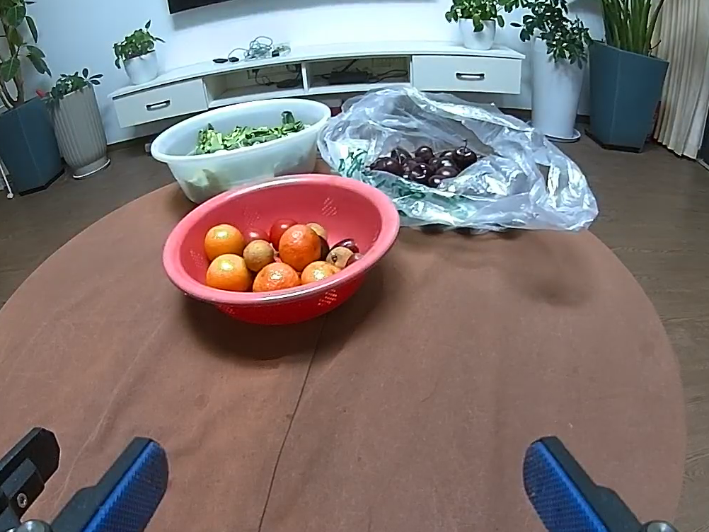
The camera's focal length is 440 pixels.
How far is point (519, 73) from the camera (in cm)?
171.2
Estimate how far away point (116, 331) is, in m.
0.353
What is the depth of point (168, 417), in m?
0.279
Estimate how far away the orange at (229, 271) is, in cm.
38.0
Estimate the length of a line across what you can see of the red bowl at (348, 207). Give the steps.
Physical size ≈ 18.1 cm
Opposite edges: (170, 279), (398, 222)
Size in the image = √((398 - 170)² + (279 - 222)²) = 235 px
